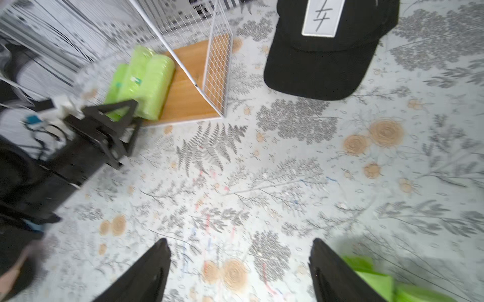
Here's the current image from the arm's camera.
Question: Find the offset of the black cap @ (315, 67) from the fingertip point, expressed in the gripper frame. Answer in cm. Round it. Number only. Count left and up and forward as positive.
Answer: (-12, 8, 24)

Question: Project the fingertip-to-green roll @ (150, 96) vector onto the approach axis: how long is it, in cm? Round it. Number only.
Answer: 31

Question: Should the jaws be shifted right to match up with the green roll @ (150, 96)? (Y/N)
Answer: N

